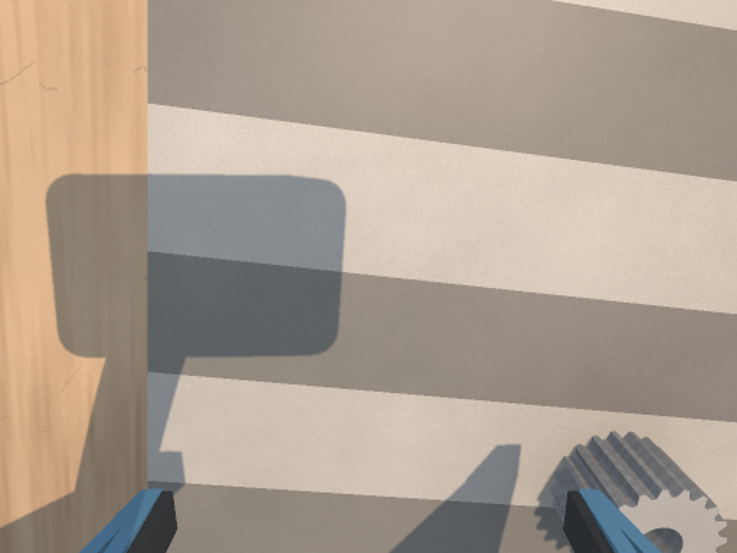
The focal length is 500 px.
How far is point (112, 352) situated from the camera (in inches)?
4.46

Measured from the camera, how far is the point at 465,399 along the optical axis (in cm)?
12.1

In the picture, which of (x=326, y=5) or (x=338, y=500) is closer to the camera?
(x=326, y=5)

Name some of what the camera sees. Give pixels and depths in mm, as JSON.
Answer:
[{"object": "gear", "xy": [644, 491], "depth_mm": 108}]

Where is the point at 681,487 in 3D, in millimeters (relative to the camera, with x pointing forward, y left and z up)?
(107, -67, -45)

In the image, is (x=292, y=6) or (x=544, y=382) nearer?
(x=292, y=6)

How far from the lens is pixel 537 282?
0.113m

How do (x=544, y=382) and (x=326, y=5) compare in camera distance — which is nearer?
(x=326, y=5)

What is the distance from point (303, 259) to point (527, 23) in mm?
65

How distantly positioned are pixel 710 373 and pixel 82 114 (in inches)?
6.01

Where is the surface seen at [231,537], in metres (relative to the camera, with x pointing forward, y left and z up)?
(0.130, 0.036, -0.068)

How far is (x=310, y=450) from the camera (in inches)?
4.85

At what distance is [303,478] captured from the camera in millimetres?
126

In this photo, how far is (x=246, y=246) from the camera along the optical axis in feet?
0.351

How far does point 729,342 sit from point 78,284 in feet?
0.494

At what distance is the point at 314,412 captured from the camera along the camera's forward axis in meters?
0.120

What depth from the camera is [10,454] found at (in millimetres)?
120

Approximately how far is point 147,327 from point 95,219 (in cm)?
2.5
